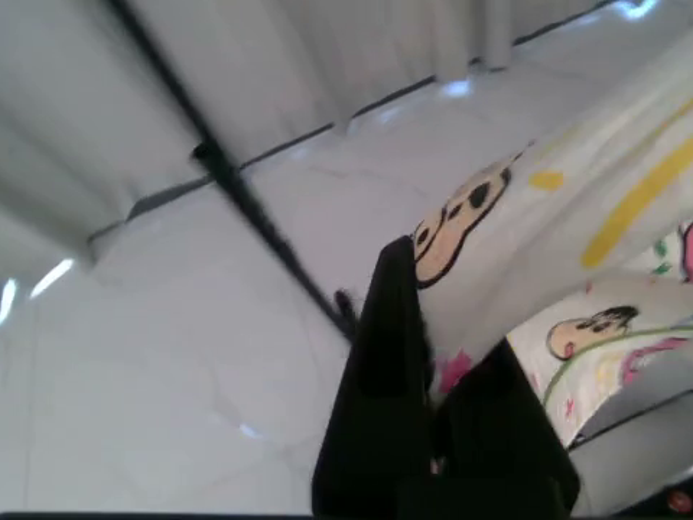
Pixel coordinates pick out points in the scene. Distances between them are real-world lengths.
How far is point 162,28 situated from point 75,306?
0.867 metres

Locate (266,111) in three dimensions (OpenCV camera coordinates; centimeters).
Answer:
(-24.4, -46.1, 147.4)

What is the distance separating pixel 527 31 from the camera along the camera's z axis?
1.499 m

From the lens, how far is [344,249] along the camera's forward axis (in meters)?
1.330

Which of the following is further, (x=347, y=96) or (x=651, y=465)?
(x=347, y=96)

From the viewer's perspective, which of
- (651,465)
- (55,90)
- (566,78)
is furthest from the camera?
(566,78)

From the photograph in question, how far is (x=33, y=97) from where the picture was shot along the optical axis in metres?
1.217

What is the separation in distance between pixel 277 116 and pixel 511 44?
0.769 metres

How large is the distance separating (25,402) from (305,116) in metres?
1.170

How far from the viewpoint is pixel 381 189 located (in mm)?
1399

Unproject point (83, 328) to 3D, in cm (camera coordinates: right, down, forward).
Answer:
(-78.1, 20.5, 143.8)

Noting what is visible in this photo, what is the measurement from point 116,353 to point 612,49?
1.762m

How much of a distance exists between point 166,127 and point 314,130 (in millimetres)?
452

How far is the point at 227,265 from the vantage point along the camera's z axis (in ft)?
4.632

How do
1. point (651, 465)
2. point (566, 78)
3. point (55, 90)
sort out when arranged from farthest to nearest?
point (566, 78) → point (55, 90) → point (651, 465)

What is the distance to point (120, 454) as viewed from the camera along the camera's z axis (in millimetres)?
1203

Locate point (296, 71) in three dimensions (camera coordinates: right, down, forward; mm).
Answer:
(-143, -556, 1390)

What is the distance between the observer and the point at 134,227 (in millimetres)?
1587

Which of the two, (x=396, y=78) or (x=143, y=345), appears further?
(x=396, y=78)

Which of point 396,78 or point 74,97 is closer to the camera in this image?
point 74,97

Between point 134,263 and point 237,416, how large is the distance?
2.110 ft

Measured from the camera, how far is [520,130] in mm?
1370

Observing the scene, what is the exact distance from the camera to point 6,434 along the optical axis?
132.4cm
